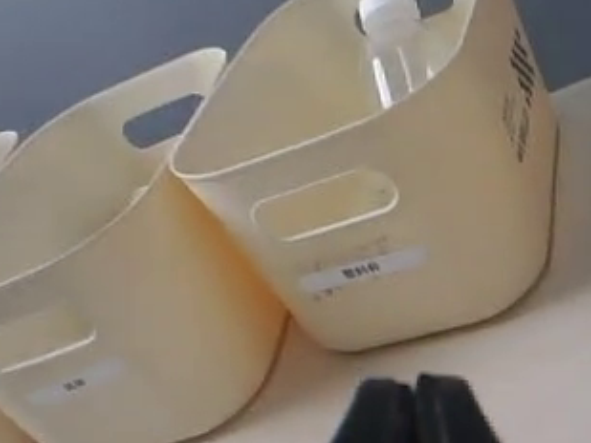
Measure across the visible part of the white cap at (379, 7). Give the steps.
Actual span: about 4.1 cm
Endpoints: (358, 12), (416, 1)
Span in pixels = sqrt((416 - 358)^2 + (12 - 1)^2) = 59 px
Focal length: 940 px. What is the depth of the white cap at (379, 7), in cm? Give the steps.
Depth = focal length * actual span / span in pixels = 940 * 4.1 / 59 = 65.3 cm
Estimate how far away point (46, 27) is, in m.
1.043
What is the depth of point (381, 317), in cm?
51.7
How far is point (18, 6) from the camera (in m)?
1.030
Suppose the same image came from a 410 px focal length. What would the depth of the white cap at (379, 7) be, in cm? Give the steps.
Depth = focal length * actual span / span in pixels = 410 * 4.1 / 59 = 28.5 cm
